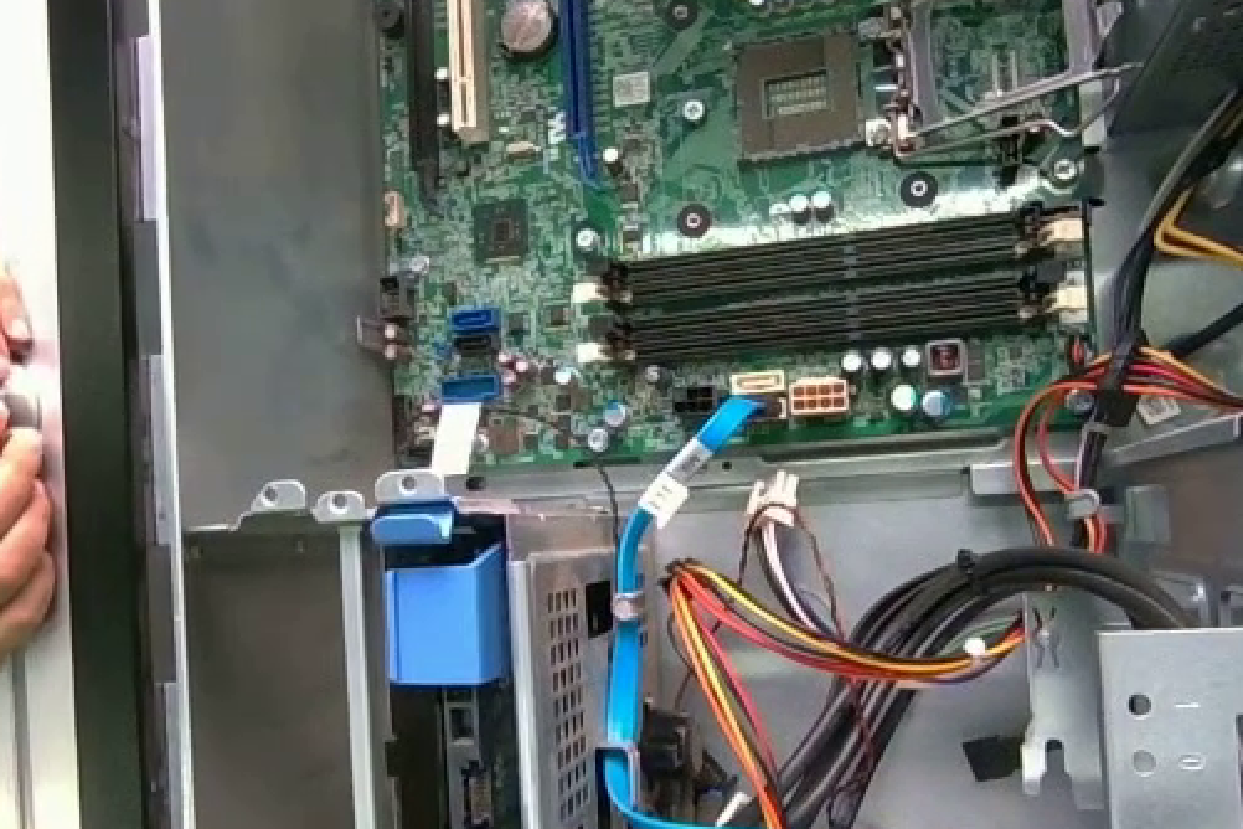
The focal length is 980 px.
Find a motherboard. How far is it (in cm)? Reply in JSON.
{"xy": [673, 182], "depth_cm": 35.1}
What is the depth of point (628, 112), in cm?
35.6
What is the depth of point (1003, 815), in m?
0.33
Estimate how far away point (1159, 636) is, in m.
0.17
